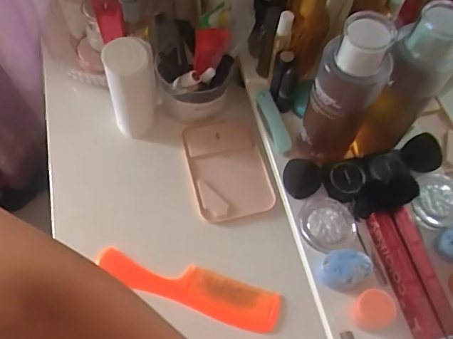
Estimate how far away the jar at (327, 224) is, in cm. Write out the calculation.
Edges: (298, 224), (356, 224)
Real size ≈ 6.3 cm
Size in pixels = 356 - 298 = 58 px
Focal length ≈ 430 px
Distance from the camera = focal length × real size / size in pixels = 430 × 6.3 / 58 = 46.7 cm
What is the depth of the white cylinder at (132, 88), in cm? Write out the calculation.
Edges: (121, 37), (145, 135)
Real size ≈ 12.9 cm
Size in pixels = √((145 - 121)² + (135 - 37)²) = 101 px
Distance from the camera = focal length × real size / size in pixels = 430 × 12.9 / 101 = 54.9 cm
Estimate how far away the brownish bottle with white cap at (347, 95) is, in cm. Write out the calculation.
Edges: (373, 11), (323, 162)
Real size ≈ 16.5 cm
Size in pixels = √((373 - 323)² + (162 - 11)²) = 159 px
Distance from the camera = focal length × real size / size in pixels = 430 × 16.5 / 159 = 44.6 cm
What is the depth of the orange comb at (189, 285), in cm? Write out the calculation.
Edges: (100, 256), (277, 318)
Real size ≈ 21.8 cm
Size in pixels = √((277 - 100)² + (318 - 256)²) = 188 px
Distance from the camera = focal length × real size / size in pixels = 430 × 21.8 / 188 = 49.9 cm
